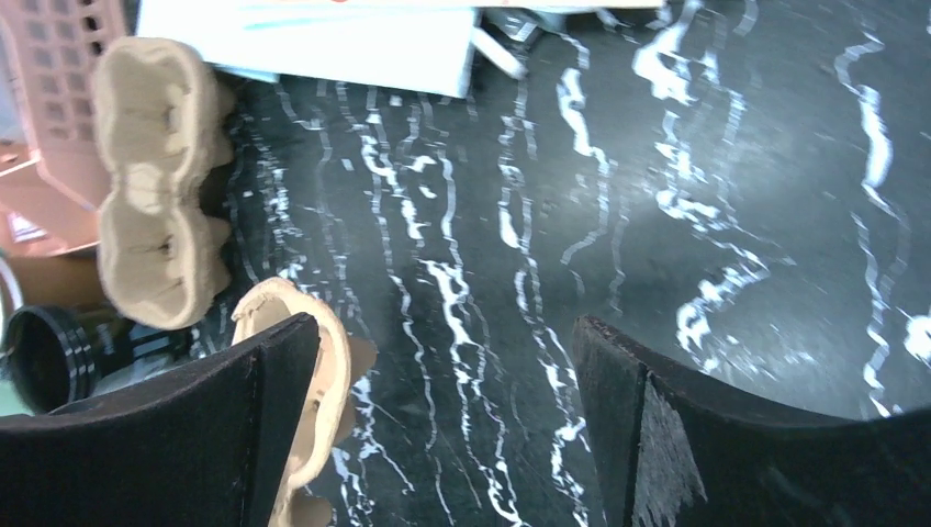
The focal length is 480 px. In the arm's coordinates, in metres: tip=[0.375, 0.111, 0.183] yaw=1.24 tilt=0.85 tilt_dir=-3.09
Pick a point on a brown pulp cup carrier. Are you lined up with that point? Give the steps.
Brown pulp cup carrier: pixel (163, 101)
Spot straight below the gripper: (555, 270)
Gap right in the picture ≈ -0.311 m
Gap up in the picture ≈ 0.129 m
Picture right, in the arm's axes = (cos(yaw), sin(yaw)) = (cos(1.24), sin(1.24)) = (0.325, 0.946)
Picture up, in the arm's axes = (-sin(yaw), cos(yaw)) = (-0.946, 0.325)
Move = gap right × picture right + gap up × picture up = -0.311 × (0.325, 0.946) + 0.129 × (-0.946, 0.325) = (-0.223, -0.252) m
New position = tip + move = (0.375, 0.111) + (-0.223, -0.252) = (0.152, -0.141) m
Length of the move = √((-0.223)² + (-0.252)²) = 0.337 m
Lined up (within 0.02 m)? 0.337 ≥ 0.02, so no
